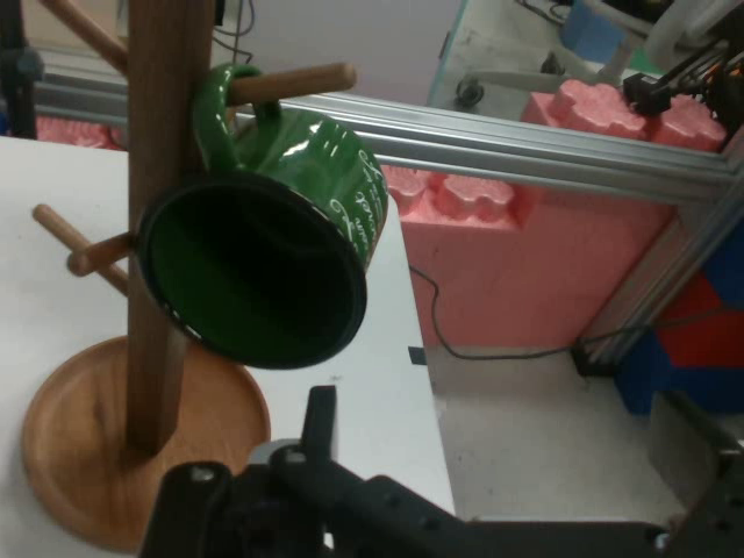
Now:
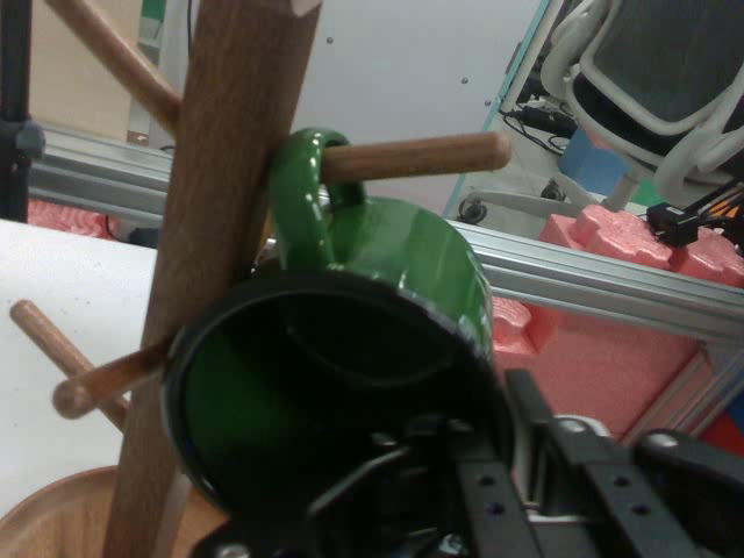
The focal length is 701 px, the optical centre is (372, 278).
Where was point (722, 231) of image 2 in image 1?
[701, 98]
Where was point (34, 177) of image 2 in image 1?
[39, 95]
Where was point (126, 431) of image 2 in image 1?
[129, 296]
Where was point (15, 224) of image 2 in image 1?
[27, 141]
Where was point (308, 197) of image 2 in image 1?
[218, 117]
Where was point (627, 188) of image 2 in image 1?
[622, 58]
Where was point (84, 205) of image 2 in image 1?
[86, 117]
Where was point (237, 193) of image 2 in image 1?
[175, 117]
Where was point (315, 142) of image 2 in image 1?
[224, 77]
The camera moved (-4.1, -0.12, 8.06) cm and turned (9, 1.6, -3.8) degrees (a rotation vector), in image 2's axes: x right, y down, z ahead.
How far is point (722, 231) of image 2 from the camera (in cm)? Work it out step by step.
Match in image 1: (701, 98)
Lens distortion: small
Corrected for the turn = (701, 98) rotated by (-9, -1.6, 3.8) degrees = (677, 234)
Parallax in x = 677 - 722 = -45 px
Pixels from centre = 677 - 372 = 305 px
Depth = (focal length × move right - pixels from centre × move ahead) / parallax = (701 × (-4.1) - 305 × 8.06) / (-45) = (-2874.1 - 2458.3) / (-45) = -5332.4 / (-45) = 118.5 cm
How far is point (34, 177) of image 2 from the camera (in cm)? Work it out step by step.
Match in image 1: (39, 95)
Lens distortion: small
Corrected for the turn = (39, 95) rotated by (-9, -1.6, 3.8) degrees = (34, 185)
Parallax in y = 185 - 177 = 8 px, too small to triangulate
Depth ≈ 74.6 cm
